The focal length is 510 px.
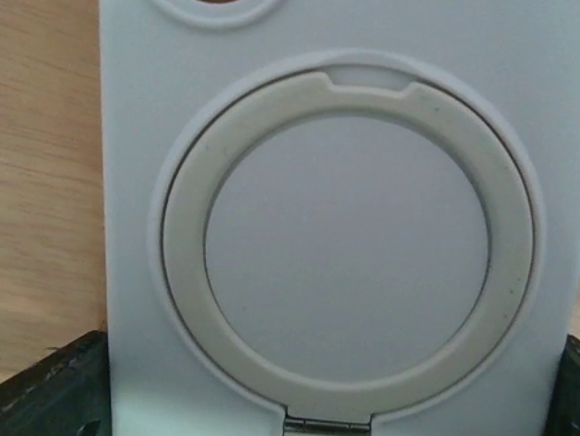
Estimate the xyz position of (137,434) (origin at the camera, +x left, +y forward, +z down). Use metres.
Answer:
(0.027, 0.094, 0.038)

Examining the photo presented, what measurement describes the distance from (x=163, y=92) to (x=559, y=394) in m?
0.083

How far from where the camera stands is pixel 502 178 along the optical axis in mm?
73

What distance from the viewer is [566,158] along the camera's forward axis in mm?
72

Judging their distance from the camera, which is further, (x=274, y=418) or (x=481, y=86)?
(x=274, y=418)

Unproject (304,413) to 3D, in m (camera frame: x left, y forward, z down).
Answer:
(-0.003, 0.091, 0.034)

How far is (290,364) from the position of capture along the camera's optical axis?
0.088 metres

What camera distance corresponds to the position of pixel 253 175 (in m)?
0.077

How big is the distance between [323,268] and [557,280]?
1.45 inches

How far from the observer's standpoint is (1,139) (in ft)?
0.288

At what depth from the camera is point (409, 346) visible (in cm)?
8.5

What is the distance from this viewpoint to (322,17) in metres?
0.068

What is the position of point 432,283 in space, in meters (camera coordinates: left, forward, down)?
(-0.023, 0.081, 0.010)

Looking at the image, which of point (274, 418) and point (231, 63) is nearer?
point (231, 63)

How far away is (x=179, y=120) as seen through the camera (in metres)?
0.073

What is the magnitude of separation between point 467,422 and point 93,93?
84 millimetres

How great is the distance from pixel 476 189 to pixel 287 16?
3.8 centimetres

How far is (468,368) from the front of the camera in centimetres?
8.5

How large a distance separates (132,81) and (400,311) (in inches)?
2.13

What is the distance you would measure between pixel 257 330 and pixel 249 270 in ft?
0.037
